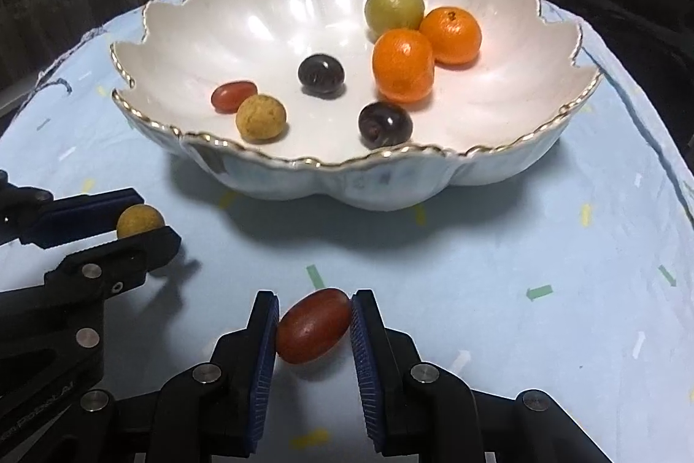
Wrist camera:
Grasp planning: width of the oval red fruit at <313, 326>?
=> 0.7 in.
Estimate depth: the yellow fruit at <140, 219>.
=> 5.8 in.
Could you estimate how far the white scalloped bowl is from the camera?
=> 5.1 in.
